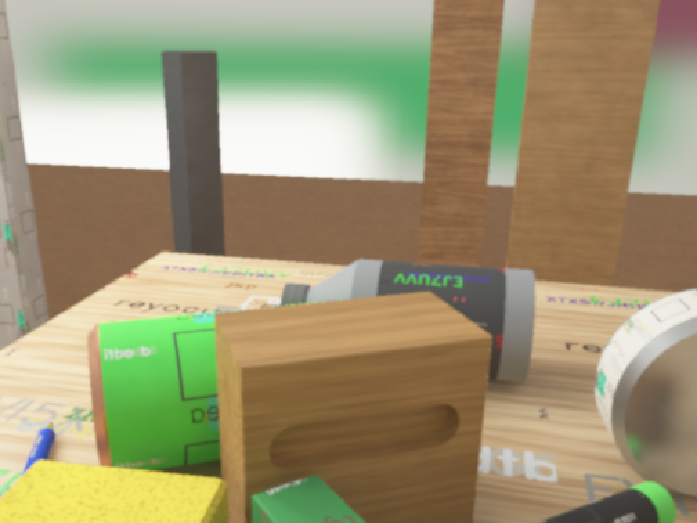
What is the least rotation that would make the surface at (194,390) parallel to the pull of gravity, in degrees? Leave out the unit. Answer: 24
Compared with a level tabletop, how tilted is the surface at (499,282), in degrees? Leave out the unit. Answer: 23
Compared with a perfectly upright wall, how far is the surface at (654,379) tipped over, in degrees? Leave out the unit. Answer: 0
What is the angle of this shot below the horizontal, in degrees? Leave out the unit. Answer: 17
